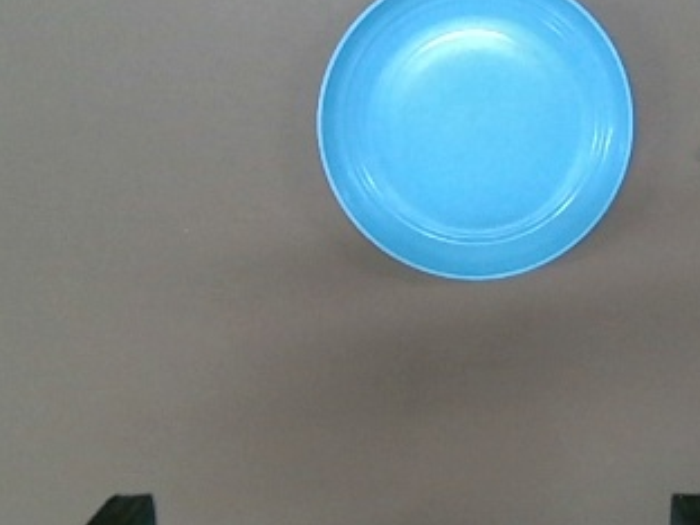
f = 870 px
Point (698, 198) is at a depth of 55.2cm.
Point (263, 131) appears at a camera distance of 57.8cm.
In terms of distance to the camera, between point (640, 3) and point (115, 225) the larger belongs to point (115, 225).
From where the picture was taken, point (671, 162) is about 54.8cm away.
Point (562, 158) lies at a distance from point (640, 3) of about 11.1cm.
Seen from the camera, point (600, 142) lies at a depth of 54.0cm.
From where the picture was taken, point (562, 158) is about 55.1cm away.
